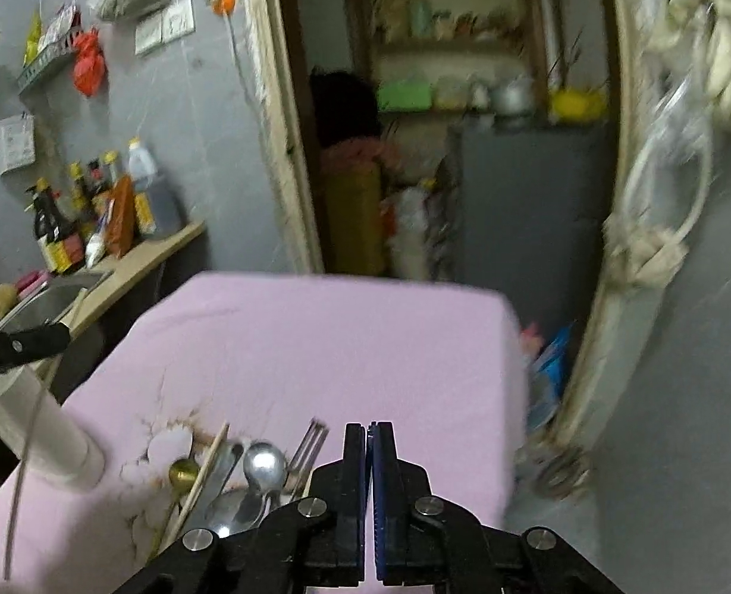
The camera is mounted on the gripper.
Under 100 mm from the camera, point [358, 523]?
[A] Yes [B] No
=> [A]
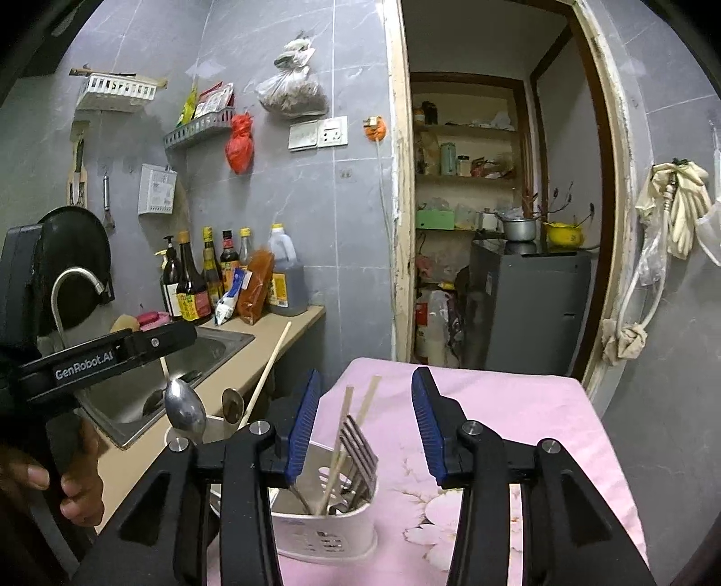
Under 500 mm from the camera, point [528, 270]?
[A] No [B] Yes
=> [A]
